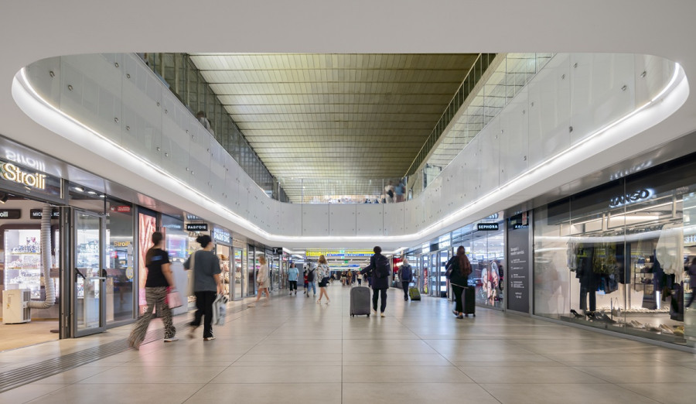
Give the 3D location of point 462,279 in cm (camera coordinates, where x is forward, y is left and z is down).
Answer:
(1304, -274, 185)

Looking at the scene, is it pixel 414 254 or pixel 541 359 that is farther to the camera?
pixel 414 254

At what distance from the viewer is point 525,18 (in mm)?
3896

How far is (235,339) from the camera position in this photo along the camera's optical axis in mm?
8633

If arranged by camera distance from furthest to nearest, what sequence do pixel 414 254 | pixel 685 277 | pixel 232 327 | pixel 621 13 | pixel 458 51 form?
pixel 414 254 → pixel 232 327 → pixel 685 277 → pixel 458 51 → pixel 621 13

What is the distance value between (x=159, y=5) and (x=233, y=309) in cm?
1305

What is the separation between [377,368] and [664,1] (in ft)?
14.3

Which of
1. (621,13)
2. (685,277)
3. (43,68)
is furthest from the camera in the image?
(685,277)

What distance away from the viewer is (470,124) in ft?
49.1

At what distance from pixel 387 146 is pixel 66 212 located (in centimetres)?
1938

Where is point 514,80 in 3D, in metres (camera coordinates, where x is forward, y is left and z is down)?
(10.92, -3.36, -2.44)

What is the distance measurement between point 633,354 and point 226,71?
1372 centimetres

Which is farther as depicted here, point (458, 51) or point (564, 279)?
point (564, 279)

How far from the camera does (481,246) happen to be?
17.3 meters

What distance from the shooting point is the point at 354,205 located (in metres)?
28.2

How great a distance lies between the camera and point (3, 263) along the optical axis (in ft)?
44.2

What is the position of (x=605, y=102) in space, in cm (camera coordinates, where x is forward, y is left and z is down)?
(702, -334, -129)

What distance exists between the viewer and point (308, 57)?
15.8m

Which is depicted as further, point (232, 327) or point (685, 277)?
point (232, 327)

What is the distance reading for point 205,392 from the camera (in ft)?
15.9

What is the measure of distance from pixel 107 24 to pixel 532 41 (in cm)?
323

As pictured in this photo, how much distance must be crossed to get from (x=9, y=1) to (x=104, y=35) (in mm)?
674

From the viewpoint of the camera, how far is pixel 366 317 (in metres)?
12.9
